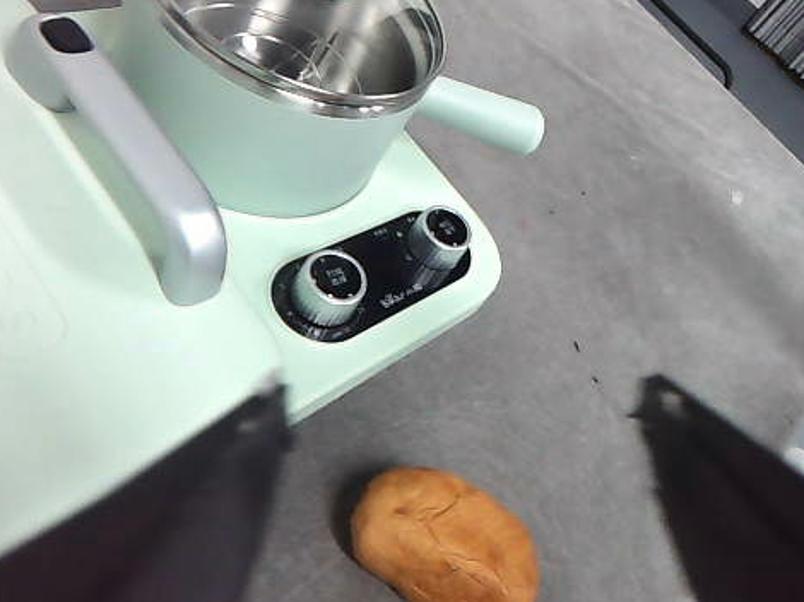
Is the potato near (445, 546) located at the right of the gripper, in this picture?
A: Yes
B: No
B

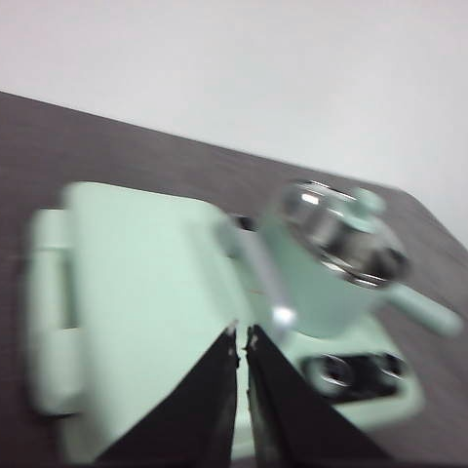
Is the steamer near (332, 264) located at the right of the gripper, in this picture?
A: No
B: Yes
B

